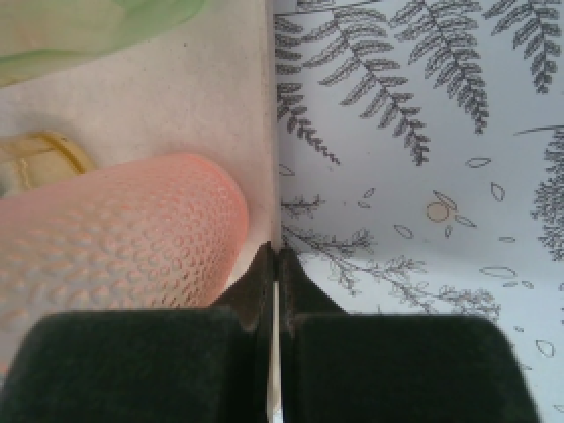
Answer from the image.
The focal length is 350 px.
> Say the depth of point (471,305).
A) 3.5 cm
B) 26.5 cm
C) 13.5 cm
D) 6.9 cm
C
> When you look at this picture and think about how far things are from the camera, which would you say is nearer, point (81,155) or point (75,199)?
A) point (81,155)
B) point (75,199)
B
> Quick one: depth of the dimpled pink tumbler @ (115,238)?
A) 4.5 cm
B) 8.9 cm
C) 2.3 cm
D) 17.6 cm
B
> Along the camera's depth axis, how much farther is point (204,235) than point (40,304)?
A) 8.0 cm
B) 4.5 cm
B
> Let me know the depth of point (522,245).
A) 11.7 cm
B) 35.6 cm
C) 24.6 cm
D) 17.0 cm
A
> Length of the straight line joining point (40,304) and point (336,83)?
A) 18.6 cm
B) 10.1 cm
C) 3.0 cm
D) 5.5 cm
B
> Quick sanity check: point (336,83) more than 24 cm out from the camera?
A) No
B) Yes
A
